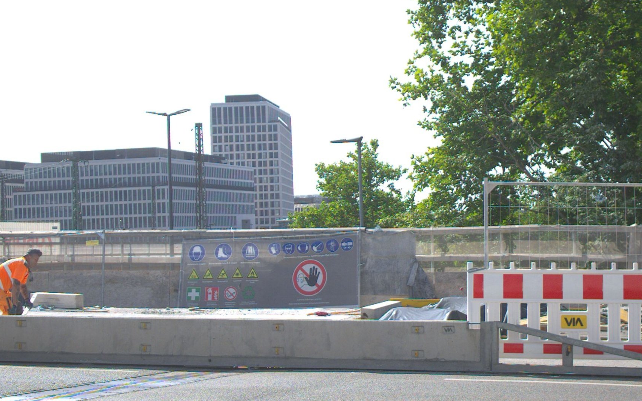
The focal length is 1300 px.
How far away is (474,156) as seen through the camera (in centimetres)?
2635

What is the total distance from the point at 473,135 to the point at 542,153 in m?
3.18

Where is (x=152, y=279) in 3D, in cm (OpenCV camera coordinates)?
(-318, 148, 2450)

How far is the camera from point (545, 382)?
12185mm

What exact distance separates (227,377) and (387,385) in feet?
5.99

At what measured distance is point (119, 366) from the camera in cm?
1405

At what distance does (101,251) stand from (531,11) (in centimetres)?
934

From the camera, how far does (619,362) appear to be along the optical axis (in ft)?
46.9

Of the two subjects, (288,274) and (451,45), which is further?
(451,45)

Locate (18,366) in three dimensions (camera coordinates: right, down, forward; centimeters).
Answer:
(-326, 178, 1402)

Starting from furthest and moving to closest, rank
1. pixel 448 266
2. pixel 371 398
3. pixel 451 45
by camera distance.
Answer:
pixel 451 45
pixel 448 266
pixel 371 398

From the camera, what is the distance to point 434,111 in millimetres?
28500

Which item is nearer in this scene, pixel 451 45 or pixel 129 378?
pixel 129 378

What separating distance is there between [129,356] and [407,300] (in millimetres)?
8237

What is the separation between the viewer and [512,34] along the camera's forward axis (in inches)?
1049

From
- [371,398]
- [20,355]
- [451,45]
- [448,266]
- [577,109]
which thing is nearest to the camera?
[371,398]

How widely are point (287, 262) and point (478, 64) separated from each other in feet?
21.9

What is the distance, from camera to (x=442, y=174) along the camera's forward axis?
29.5 meters

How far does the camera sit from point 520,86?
27.7 meters

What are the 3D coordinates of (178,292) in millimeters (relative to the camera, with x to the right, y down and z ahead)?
(-2665, 1712, 24296)

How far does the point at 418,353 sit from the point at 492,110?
14367 millimetres

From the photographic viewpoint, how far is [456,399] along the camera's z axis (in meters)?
11.0

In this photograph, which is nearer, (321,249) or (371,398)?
(371,398)
